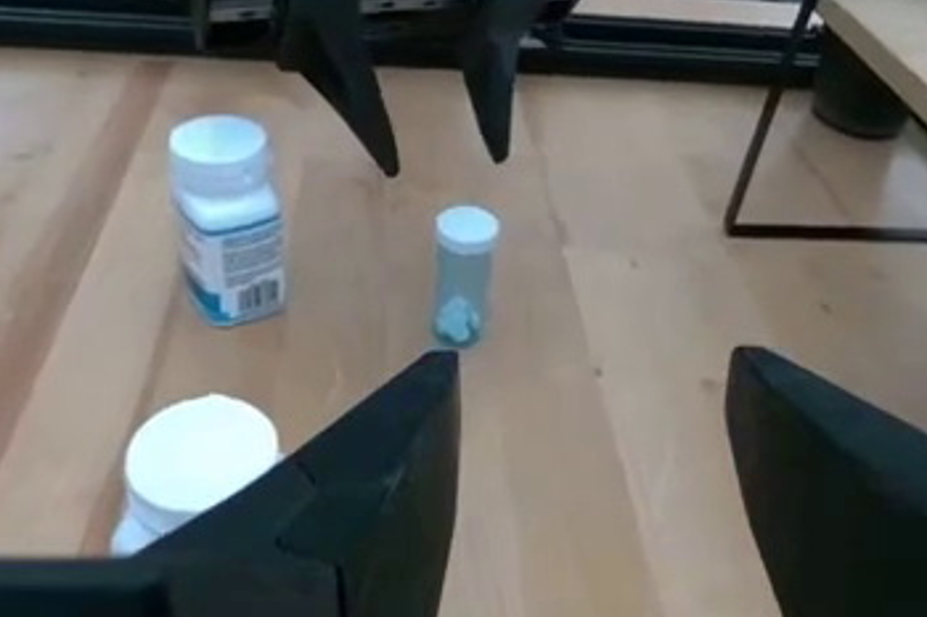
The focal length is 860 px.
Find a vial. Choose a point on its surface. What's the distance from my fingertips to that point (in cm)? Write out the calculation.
Where the fingertips would meet: at (594, 382), depth ≈ 10.9 cm
Vial: at (467, 229), depth ≈ 36.3 cm
Forward = object depth - fingertip depth = 36.3 - 10.9 = 25.4 cm
Right of the fingertips ≈ -2.9 cm
Down from the fingertips ≈ -2.1 cm
Distance = sqrt(forward^2 + right^2 + down^2) = sqrt(25.4^2 + (-2.9)^2 + (-2.1)^2) = 25.7 cm
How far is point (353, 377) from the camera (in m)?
0.37
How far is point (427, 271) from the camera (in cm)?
43.2
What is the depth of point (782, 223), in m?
0.50
